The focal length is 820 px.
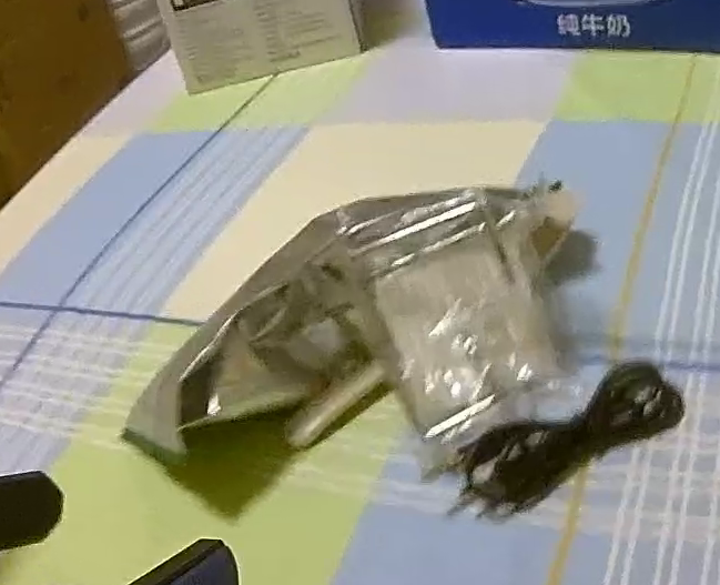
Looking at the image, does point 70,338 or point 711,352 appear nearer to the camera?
point 711,352

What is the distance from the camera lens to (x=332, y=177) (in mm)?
454

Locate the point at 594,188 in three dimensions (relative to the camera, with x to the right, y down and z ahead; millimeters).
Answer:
(110, -51, 384)

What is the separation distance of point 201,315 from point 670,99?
10.82 inches

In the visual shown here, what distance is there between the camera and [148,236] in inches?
18.03

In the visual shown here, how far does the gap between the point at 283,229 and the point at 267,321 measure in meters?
0.141

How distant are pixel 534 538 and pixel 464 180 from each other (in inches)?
8.45

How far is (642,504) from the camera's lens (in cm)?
24.7

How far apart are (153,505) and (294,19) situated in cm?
36.9

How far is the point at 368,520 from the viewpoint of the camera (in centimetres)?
27.2

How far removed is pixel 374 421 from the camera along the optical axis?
0.308m

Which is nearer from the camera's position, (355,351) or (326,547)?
(326,547)

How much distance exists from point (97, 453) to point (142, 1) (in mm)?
1337

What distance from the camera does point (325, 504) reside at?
283mm

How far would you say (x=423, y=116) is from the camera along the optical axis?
48.2 centimetres

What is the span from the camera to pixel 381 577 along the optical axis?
25.3cm

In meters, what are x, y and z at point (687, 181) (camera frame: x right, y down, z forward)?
(0.153, -0.054, 0.369)

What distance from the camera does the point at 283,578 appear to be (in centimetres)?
26.2

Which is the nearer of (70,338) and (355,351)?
(355,351)

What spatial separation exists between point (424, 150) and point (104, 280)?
18.7 centimetres

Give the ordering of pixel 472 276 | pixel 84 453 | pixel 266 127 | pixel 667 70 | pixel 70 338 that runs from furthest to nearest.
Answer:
pixel 266 127 > pixel 667 70 > pixel 70 338 > pixel 84 453 > pixel 472 276

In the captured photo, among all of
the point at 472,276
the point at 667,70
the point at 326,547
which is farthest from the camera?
the point at 667,70

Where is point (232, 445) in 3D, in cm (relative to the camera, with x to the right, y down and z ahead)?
(-5.0, 5.8, 31.7)
